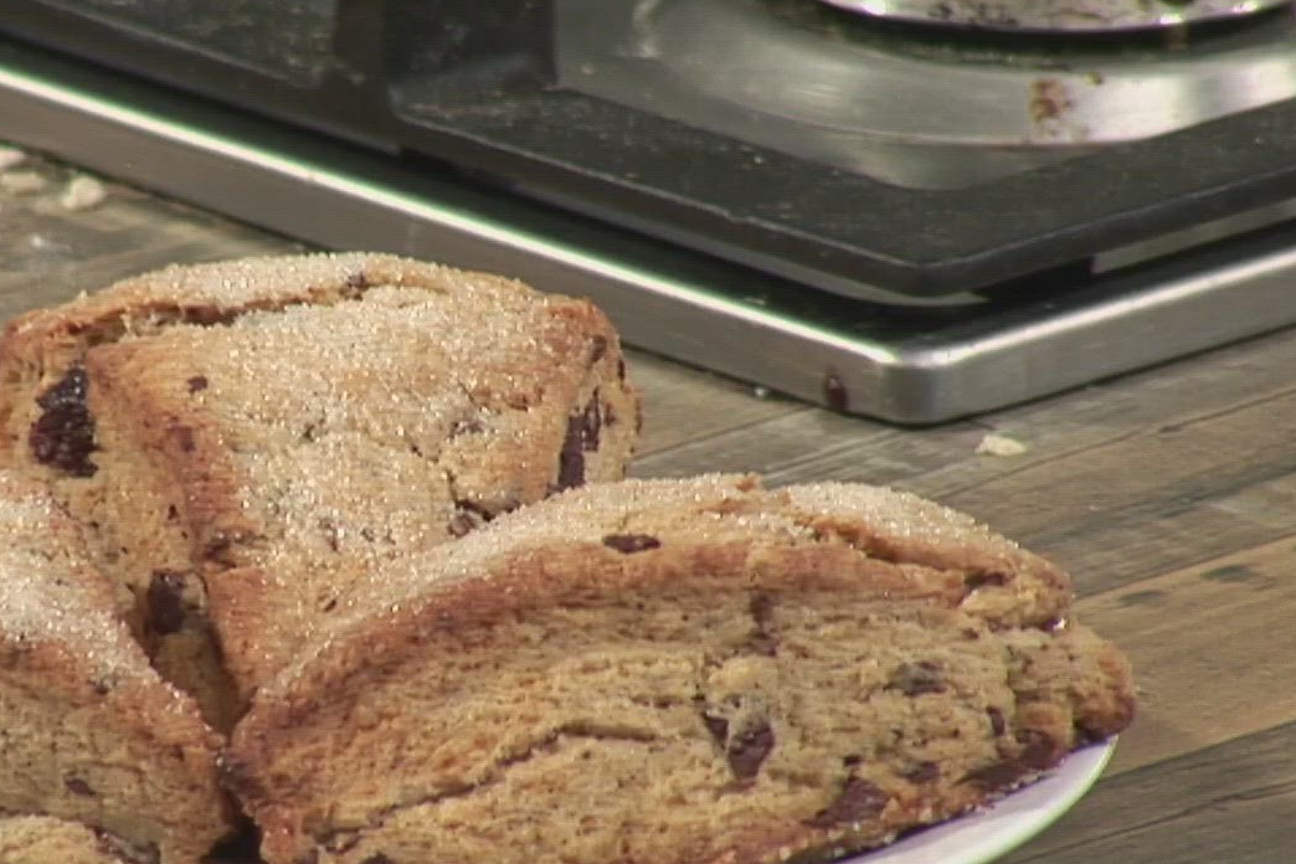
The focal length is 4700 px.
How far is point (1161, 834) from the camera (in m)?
0.653
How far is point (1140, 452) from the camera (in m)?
0.782
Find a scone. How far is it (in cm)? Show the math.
Position in the image: (654, 705)
Edge pixels: (240, 798), (1069, 620)
Span in pixels = sqrt((1069 - 240)**2 + (798 - 620)**2) = 848 px
Actual span ~ 10.5 cm
Depth = focal length * actual span / span in pixels = 4700 * 10.5 / 848 = 58.2 cm
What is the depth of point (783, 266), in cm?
83.5
